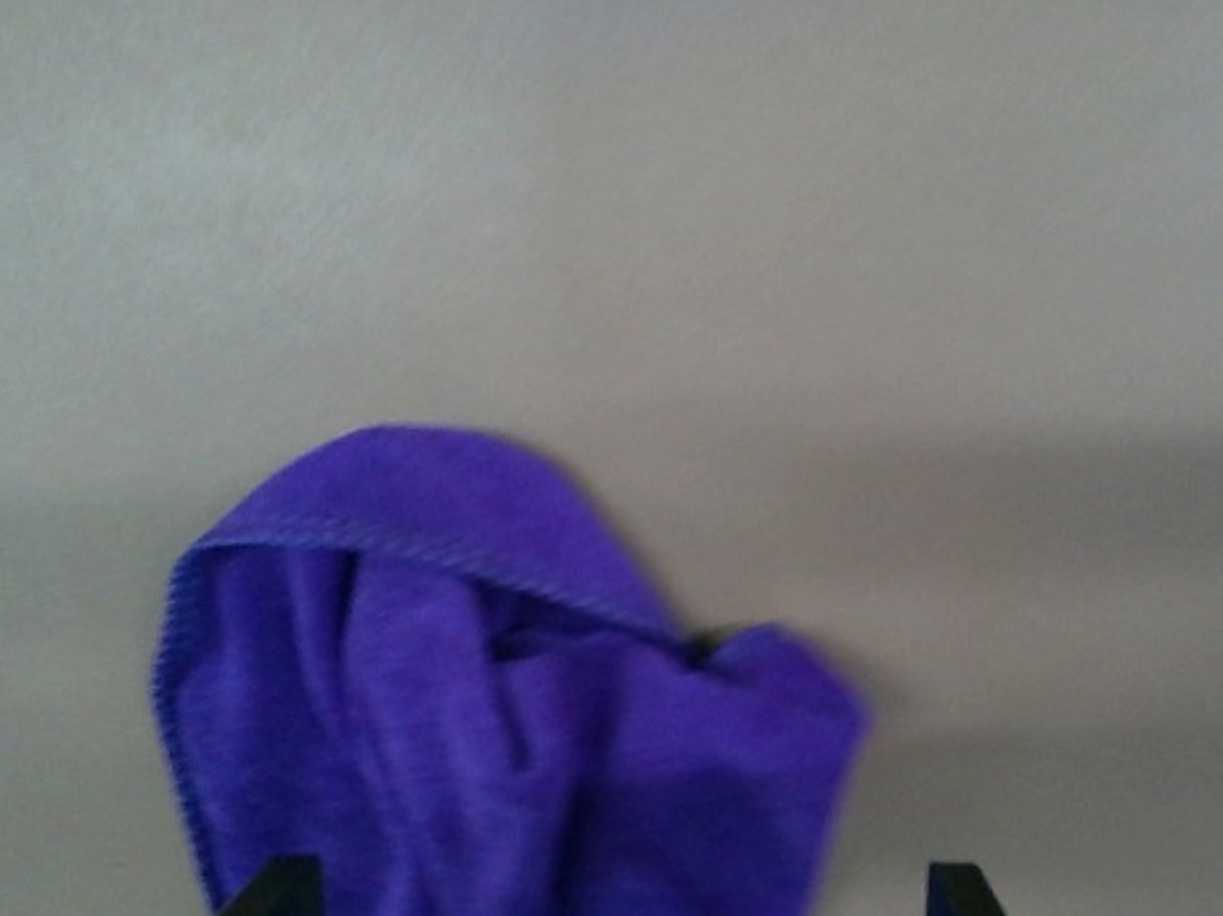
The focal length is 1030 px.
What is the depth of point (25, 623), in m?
0.235
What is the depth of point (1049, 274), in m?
0.213
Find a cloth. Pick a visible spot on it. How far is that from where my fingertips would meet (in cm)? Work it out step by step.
Where the fingertips would meet: pixel (635, 882), depth ~ 16.4 cm
Cloth: pixel (565, 803), depth ~ 20.6 cm
Forward = object depth - fingertip depth = 20.6 - 16.4 = 4.2 cm
Right of the fingertips ~ -1.7 cm
Down from the fingertips ~ -0.1 cm
Total distance = sqrt(forward**2 + right**2 + down**2) = sqrt(4.2**2 + (-1.7)**2 + (-0.1)**2) = 4.5 cm
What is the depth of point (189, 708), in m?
0.231
